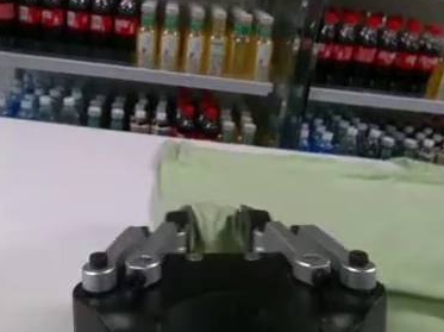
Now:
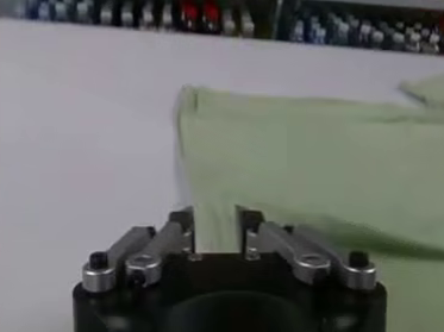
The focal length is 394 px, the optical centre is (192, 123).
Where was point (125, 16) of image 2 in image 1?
[116, 112]
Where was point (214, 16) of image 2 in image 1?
[213, 115]
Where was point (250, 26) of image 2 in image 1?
[251, 127]
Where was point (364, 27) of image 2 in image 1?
[373, 132]
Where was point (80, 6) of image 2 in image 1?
[67, 100]
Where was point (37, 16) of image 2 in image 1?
[18, 108]
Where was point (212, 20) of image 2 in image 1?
[210, 120]
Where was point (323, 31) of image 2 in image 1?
[329, 134]
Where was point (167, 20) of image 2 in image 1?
[161, 118]
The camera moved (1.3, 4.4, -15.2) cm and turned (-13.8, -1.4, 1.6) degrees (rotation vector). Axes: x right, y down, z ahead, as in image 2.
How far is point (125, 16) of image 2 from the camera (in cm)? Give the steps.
Match in image 1: (116, 112)
Lens distortion: small
Corrected for the turn = (116, 112) rotated by (13.8, 1.4, -1.6) degrees = (122, 17)
Disparity in x = 122 − 125 = -3 px, too small to triangulate
Depth by eye ≈ 139.4 cm
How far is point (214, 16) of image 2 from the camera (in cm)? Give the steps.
Match in image 1: (213, 115)
Lens distortion: small
Corrected for the turn = (213, 115) rotated by (13.8, 1.4, -1.6) degrees = (222, 17)
Disparity in x = 222 − 214 = 8 px, too small to triangulate
Depth by eye ≈ 139.3 cm
